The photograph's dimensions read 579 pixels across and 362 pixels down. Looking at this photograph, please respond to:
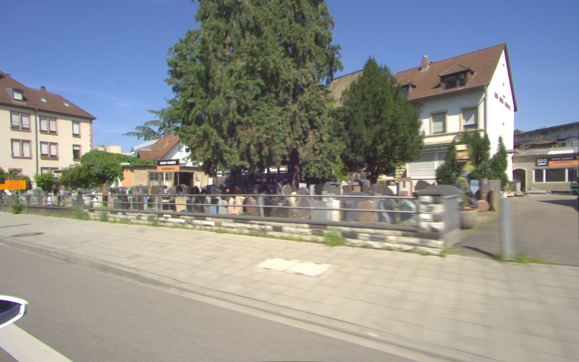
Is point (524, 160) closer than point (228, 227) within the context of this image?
No

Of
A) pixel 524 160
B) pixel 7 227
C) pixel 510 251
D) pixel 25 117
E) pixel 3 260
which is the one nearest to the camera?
pixel 510 251

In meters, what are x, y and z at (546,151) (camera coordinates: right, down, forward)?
(25.08, -3.29, 28.96)

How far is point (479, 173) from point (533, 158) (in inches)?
746

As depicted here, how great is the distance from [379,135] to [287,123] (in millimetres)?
5144

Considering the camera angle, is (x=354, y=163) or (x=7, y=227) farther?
(x=354, y=163)

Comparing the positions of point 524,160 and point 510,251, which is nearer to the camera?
point 510,251

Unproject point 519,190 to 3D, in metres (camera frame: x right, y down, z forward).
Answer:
(22.08, 0.33, 28.53)

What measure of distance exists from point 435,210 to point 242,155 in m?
7.61

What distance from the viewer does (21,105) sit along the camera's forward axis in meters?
37.8

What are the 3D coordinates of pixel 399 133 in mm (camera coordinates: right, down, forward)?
(6744, -3101, 18157)

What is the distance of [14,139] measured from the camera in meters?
37.1

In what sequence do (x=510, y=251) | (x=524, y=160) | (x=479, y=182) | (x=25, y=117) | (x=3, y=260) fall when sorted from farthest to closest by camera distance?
(x=25, y=117) → (x=524, y=160) → (x=479, y=182) → (x=3, y=260) → (x=510, y=251)

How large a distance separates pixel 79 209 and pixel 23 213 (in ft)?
18.2

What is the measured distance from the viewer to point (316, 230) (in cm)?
670

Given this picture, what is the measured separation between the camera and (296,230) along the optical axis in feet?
22.9

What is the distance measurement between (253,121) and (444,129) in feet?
61.1

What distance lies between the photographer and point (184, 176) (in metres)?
40.9

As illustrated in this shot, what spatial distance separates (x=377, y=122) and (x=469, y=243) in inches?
457

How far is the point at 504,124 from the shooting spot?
95.2 feet

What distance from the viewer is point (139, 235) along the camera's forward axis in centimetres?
832

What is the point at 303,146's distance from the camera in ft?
56.2

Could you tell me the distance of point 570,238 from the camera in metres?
6.47
